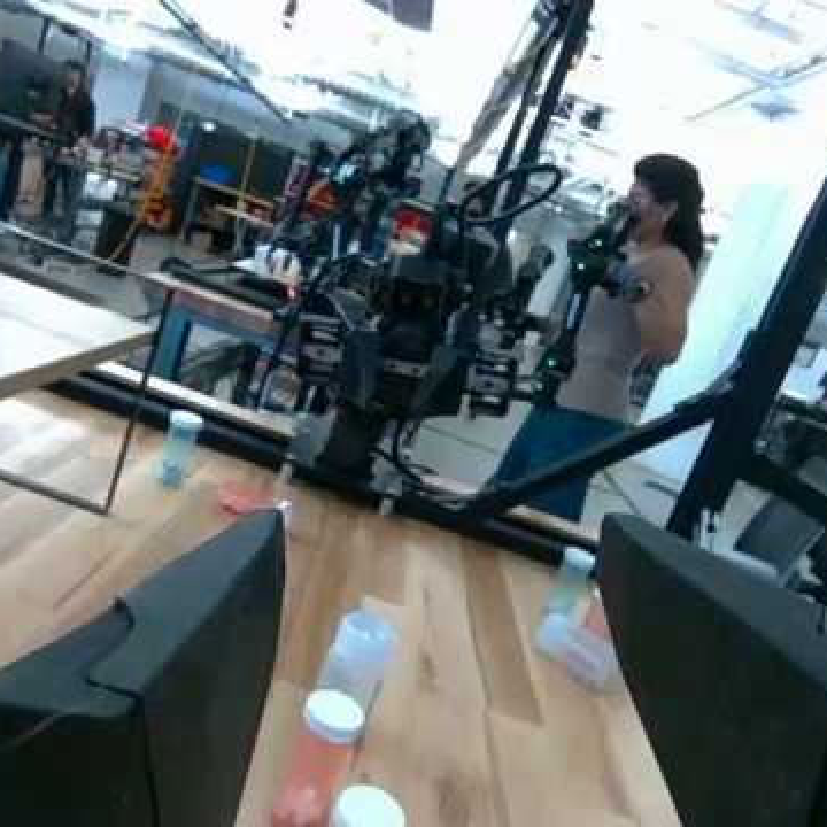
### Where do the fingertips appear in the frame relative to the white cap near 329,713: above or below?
Above

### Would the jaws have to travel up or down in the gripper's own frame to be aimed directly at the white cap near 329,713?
Down

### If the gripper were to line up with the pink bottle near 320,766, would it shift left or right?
Left

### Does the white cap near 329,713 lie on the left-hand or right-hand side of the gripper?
Left

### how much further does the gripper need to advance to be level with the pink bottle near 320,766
~159 mm

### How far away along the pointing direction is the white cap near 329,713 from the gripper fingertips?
~162 mm

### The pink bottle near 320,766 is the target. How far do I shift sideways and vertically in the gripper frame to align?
Left 41 mm, down 200 mm

